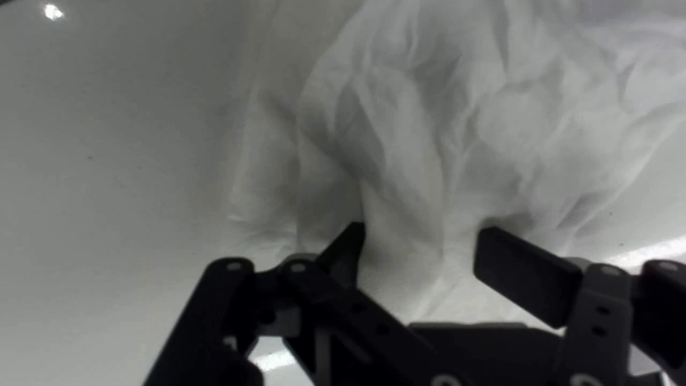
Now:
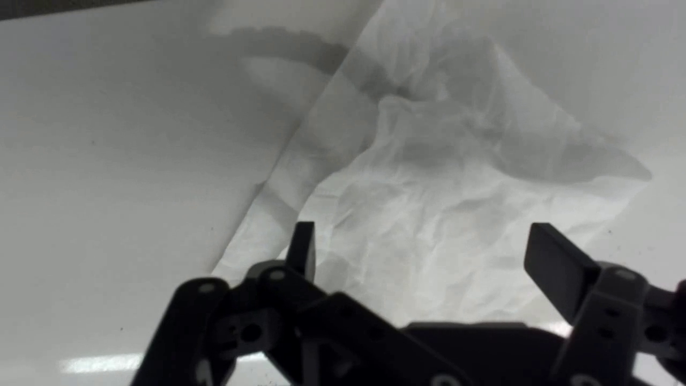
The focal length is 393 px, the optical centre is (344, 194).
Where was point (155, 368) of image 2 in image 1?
on the gripper
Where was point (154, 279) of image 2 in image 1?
hidden
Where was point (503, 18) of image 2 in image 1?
out of view
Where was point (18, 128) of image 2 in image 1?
out of view
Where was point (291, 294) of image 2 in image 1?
on the gripper
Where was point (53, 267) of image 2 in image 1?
[83, 317]
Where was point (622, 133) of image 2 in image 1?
out of view
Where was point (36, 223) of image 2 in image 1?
[50, 270]
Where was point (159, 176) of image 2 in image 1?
[180, 180]
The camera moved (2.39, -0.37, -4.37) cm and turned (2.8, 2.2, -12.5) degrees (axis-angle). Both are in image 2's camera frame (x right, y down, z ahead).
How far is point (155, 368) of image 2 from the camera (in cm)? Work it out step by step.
In image 1: it moves with the camera, so can't triangulate
Estimated depth ≈ 8.1 cm
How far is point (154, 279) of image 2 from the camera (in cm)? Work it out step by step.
In image 1: hidden, so can't triangulate
Estimated depth ≈ 20.9 cm
